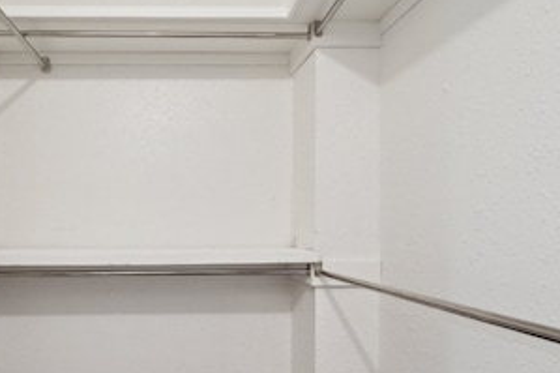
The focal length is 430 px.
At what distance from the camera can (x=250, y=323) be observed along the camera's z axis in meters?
1.99

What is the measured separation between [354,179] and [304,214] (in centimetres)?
26

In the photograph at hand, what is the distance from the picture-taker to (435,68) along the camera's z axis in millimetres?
1526

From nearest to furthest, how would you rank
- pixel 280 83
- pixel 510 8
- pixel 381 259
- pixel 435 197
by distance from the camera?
pixel 510 8
pixel 435 197
pixel 381 259
pixel 280 83

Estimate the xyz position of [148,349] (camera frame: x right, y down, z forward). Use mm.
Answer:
(-627, 772, 1859)

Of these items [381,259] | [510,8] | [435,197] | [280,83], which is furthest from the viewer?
[280,83]

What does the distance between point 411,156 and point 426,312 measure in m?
0.53

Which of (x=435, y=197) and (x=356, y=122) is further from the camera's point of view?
(x=356, y=122)

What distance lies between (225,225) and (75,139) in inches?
32.5

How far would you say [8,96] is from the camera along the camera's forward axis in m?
1.81

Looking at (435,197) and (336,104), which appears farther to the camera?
(336,104)

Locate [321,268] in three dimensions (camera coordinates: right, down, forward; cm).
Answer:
(14, 34, 175)

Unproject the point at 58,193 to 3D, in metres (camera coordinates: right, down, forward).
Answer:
(-1.06, 0.04, 1.85)

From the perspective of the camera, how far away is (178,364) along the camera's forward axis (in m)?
1.89

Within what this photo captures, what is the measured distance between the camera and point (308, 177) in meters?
1.90

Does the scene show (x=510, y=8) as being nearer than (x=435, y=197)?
Yes

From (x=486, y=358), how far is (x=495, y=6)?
2.97 feet

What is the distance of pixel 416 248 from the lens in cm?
157

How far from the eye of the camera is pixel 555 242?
1.06 meters

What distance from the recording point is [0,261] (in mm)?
1435

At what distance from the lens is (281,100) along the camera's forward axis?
7.06ft

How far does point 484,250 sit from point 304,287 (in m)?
0.80

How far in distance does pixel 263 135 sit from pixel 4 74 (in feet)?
4.12
